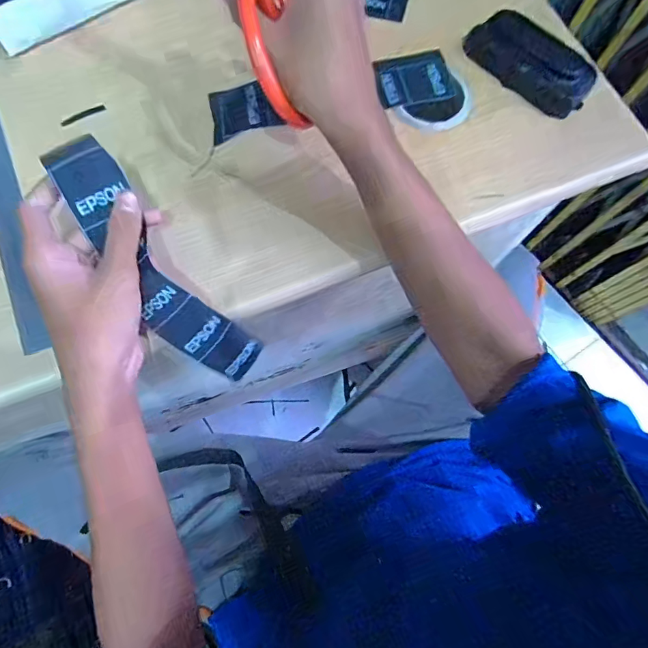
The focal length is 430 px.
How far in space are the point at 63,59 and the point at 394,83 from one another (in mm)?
288

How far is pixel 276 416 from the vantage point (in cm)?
99.5

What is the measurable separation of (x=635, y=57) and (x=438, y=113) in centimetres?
63.2

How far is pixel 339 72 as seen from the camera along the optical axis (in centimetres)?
26.2

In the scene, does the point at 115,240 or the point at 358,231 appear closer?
the point at 115,240

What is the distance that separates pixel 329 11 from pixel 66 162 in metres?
0.180

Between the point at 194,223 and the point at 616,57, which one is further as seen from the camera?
the point at 616,57

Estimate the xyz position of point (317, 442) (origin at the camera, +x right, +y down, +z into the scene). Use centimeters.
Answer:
(-1.1, 15.0, 54.2)

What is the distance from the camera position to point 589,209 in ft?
3.200

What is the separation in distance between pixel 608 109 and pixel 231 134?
12.33 inches

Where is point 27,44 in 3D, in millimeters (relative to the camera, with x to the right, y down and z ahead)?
(-258, -241, 363)

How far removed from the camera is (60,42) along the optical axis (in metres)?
0.373

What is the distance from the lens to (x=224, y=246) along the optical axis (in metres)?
0.332

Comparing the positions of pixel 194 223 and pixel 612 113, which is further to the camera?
pixel 612 113

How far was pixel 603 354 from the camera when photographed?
43.25 inches

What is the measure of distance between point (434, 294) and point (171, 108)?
0.269 m

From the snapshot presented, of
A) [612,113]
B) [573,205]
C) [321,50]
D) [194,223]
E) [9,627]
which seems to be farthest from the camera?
[573,205]

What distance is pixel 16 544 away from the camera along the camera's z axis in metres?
0.639

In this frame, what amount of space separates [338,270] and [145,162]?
0.180 m

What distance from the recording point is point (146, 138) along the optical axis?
353mm

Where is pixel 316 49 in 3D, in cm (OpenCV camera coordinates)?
(-0.6, -16.1, 25.9)

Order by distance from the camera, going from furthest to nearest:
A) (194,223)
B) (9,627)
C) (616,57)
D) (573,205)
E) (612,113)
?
(573,205) > (616,57) > (9,627) > (612,113) > (194,223)

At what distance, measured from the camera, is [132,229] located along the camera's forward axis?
0.873 feet
